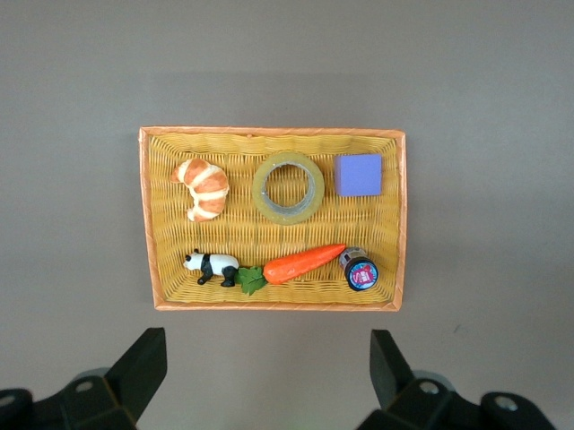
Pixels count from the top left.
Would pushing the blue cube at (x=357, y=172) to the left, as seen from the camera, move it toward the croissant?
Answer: yes
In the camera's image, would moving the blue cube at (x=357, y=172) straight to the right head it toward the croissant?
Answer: no
